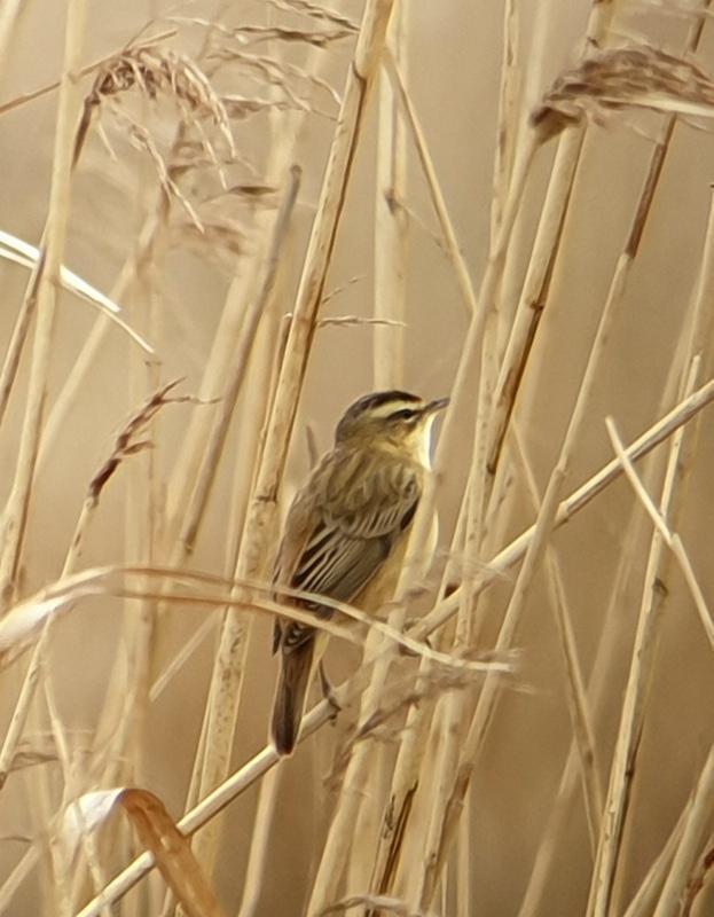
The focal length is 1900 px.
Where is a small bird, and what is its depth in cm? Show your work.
Pixel: (350, 531)
Edges: (274, 744), (405, 393)
Apparent size = sqrt((405 - 274)^2 + (744 - 393)^2) = 375 px
Actual size ≈ 10.8 cm
Distance from the camera = focal length * actual size / apparent size = 1900 * 10.8 / 375 = 54.7 cm
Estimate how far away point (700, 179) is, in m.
0.692
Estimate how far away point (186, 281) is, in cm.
67.0
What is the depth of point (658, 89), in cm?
37.4
